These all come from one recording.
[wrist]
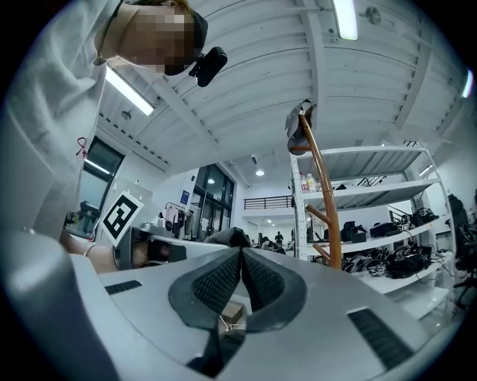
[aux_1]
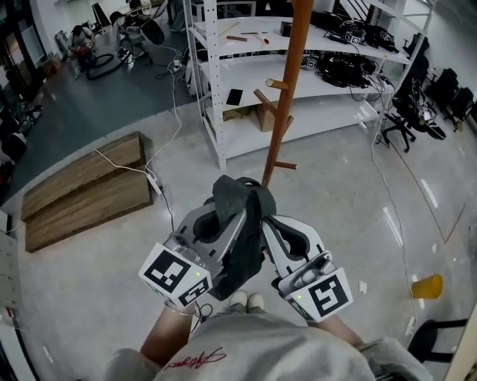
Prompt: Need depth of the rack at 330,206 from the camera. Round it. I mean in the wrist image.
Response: 0.3m

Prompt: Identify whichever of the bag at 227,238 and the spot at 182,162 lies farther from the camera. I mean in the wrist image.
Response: the spot at 182,162

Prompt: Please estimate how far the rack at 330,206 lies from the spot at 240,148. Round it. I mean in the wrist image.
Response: 2.0m

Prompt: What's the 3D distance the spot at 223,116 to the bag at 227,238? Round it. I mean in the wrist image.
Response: 2.0m

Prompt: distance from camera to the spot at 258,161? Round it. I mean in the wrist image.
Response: 5.3m

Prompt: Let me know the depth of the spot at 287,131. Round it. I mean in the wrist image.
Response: 0.5m

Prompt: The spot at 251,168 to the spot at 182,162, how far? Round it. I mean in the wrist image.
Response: 3.8m

